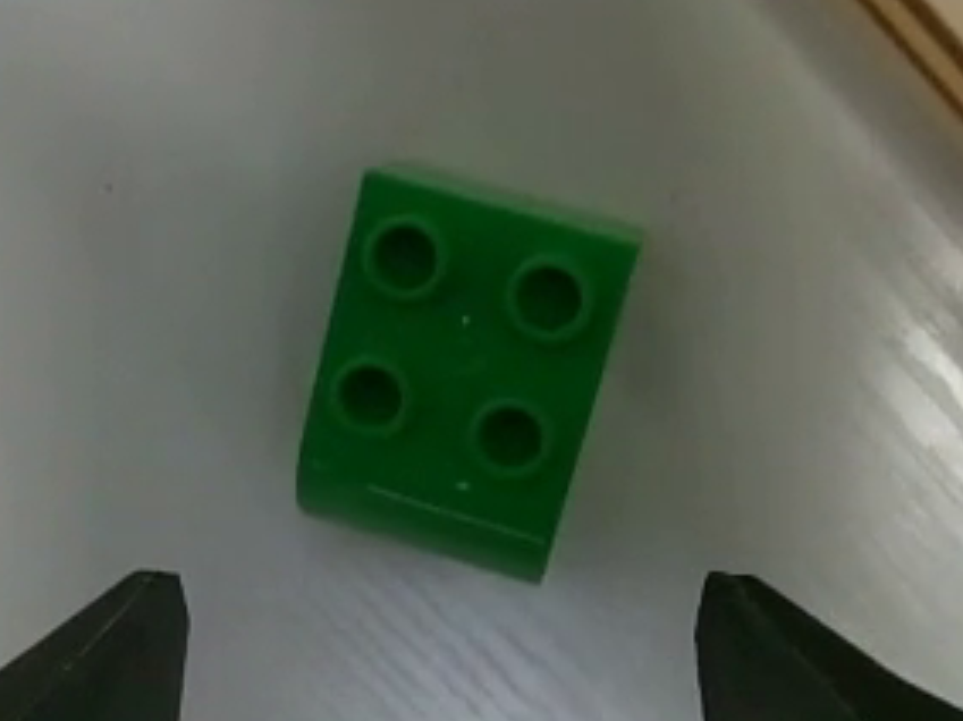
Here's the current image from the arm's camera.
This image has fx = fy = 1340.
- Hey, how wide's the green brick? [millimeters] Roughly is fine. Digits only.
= 31
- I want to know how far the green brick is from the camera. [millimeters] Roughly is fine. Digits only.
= 147
